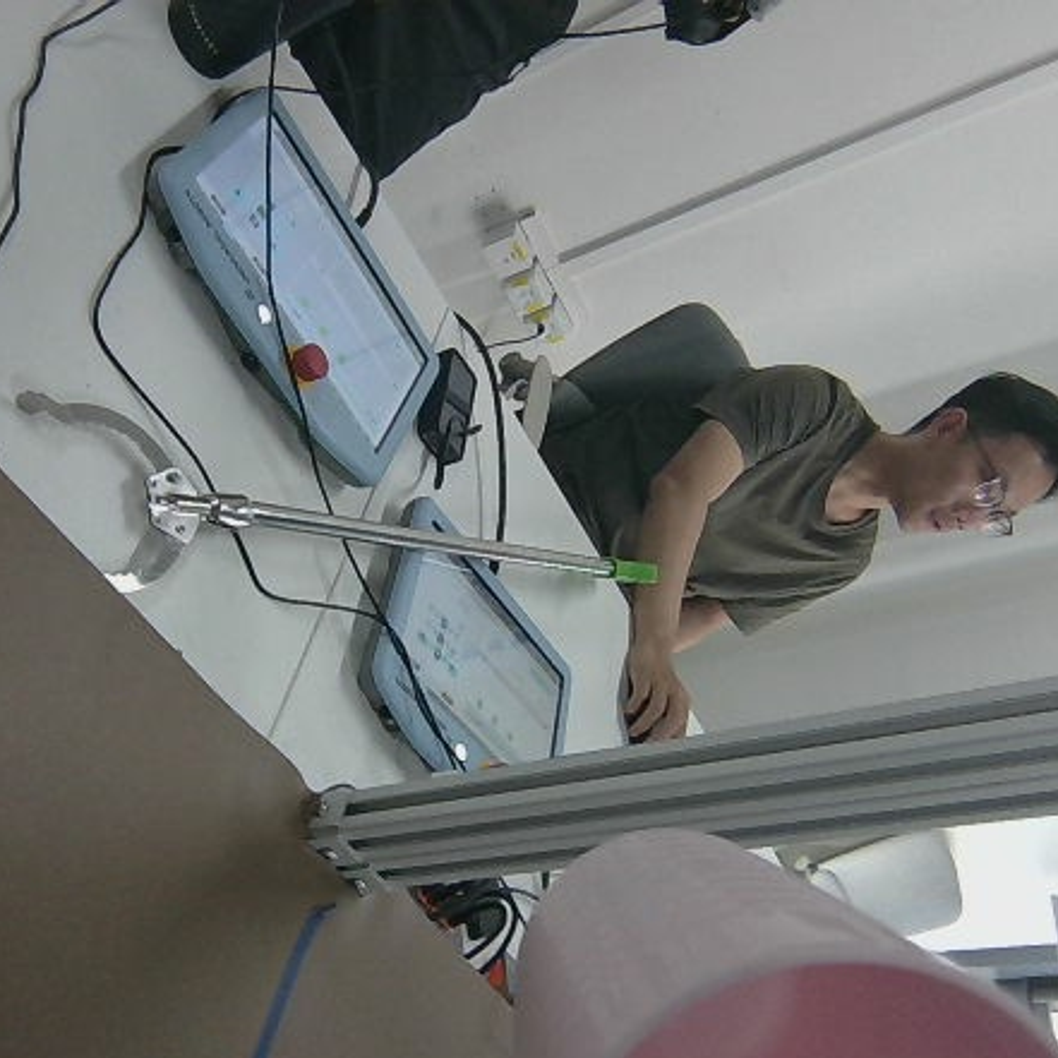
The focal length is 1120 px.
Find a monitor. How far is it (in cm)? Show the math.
Pixel: (358, 353)
Opposite edges: (199, 135), (398, 446)
Size in pixels = √((398 - 199)² + (446 - 135)²) = 369 px
Physical size ≈ 29.1 cm
Depth = focal length × physical size / size in pixels = 1120 × 29.1 / 369 = 88.3 cm
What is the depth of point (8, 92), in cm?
71.9
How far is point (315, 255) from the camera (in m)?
0.94
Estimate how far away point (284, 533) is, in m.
0.85
